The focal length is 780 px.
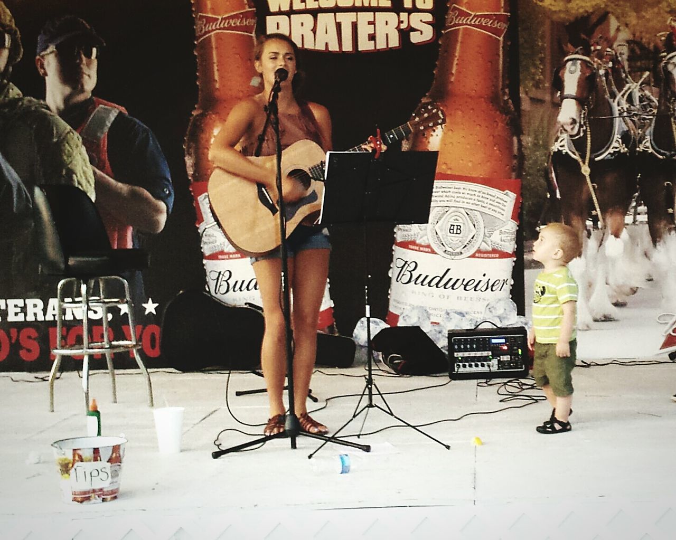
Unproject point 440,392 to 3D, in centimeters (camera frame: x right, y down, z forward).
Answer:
(54, 64, 412)

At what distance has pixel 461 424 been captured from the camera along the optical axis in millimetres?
3285

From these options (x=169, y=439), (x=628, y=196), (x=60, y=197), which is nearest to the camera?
(x=169, y=439)

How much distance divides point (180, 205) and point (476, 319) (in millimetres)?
2073

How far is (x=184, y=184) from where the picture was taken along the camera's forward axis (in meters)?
5.17

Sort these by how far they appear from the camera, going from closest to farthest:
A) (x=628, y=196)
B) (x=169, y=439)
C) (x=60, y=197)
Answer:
1. (x=169, y=439)
2. (x=60, y=197)
3. (x=628, y=196)

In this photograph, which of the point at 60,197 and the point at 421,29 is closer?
the point at 60,197

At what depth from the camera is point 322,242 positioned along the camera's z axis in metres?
3.13

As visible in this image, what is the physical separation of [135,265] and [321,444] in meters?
1.41

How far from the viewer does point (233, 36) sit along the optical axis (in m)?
5.04

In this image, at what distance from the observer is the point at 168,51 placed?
5113 millimetres

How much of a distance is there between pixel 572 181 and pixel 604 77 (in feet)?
2.26

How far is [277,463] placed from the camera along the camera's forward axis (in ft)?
8.84

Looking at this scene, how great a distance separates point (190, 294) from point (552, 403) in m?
2.55

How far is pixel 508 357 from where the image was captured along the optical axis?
4383 millimetres

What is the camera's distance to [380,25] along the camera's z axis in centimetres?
503

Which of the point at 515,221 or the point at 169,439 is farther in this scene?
the point at 515,221

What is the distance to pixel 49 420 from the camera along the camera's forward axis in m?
3.58

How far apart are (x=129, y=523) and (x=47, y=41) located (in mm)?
3916

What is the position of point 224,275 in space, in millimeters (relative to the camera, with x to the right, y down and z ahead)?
(-748, 35, 5156)

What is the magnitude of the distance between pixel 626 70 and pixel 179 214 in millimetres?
3021

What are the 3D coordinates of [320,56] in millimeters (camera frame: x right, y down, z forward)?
(-114, -1379, 5070)

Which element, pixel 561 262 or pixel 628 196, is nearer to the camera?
pixel 561 262
